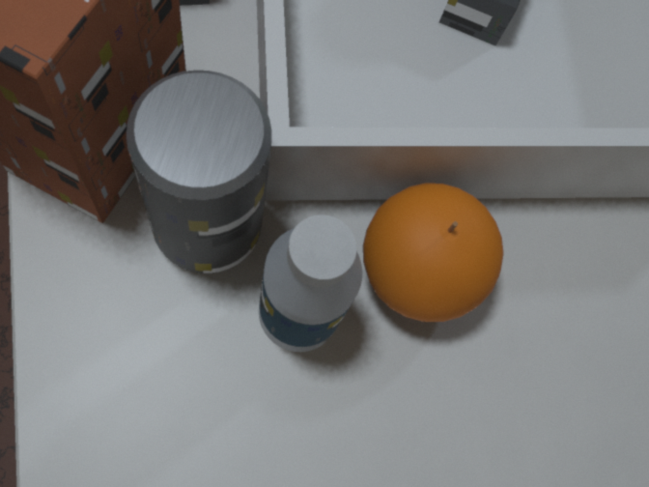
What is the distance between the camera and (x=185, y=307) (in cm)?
42.9

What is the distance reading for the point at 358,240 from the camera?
1.497ft

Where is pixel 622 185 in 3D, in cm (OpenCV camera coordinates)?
(18.8, -3.7, 46.8)

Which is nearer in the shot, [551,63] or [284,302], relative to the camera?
[284,302]

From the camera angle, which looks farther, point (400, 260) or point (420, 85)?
point (420, 85)

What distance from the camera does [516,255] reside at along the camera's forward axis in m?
0.466

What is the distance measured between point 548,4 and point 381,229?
0.246m

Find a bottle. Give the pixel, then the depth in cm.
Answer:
[309,283], 32.9 cm

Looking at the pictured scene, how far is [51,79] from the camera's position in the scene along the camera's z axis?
0.299 metres

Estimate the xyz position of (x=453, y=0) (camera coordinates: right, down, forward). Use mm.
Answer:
(85, -160, 488)

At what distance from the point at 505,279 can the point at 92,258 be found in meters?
0.251

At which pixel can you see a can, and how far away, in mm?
(202,167), 327 mm

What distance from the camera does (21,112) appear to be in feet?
1.090

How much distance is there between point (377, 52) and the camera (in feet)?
1.637

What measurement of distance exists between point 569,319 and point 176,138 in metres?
0.268

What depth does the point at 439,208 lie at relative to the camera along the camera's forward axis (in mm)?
392

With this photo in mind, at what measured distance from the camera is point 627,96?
0.512 m

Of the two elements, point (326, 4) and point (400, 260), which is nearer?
point (400, 260)

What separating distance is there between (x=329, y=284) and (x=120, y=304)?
6.08 inches
